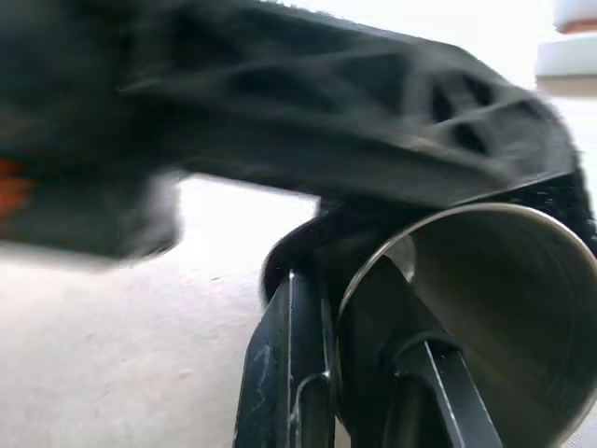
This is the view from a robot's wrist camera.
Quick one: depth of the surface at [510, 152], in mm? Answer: Close to 68 mm.
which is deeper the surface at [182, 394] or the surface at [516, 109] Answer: The more distant is the surface at [182, 394].
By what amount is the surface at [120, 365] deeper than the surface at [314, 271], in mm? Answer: by 92 mm
